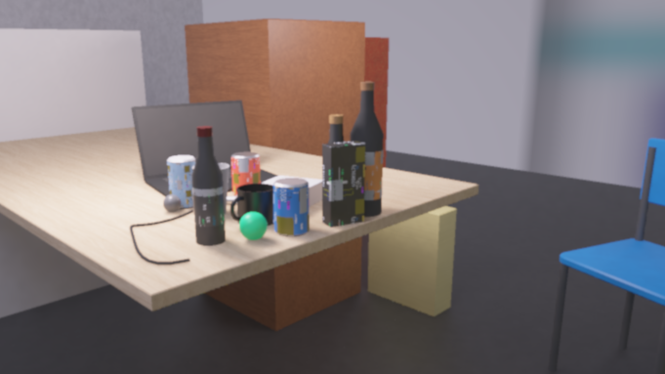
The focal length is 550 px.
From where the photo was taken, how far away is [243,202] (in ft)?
3.88

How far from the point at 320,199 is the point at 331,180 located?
0.796 feet

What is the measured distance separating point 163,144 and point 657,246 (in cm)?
180.7

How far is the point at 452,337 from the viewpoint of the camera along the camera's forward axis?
234.9 cm

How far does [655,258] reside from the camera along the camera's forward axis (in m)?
2.00

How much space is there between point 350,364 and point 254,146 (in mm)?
931

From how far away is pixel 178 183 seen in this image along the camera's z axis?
4.271 ft

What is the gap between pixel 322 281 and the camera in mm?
2538

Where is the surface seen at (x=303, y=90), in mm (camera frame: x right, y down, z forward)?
(-121, -394, 2248)

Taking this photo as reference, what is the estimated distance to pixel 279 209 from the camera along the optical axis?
111.8cm

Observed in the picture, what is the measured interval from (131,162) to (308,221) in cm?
99.8

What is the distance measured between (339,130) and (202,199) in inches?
13.73

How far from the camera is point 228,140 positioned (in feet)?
5.70

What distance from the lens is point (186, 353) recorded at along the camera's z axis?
2180mm

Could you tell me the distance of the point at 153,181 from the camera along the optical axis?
1559 millimetres

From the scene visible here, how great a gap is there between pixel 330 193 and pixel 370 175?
12.1 centimetres

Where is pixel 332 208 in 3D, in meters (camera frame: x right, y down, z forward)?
(-0.001, 0.046, 1.181)

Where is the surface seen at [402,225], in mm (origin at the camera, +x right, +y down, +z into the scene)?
(321, 175, 2553)
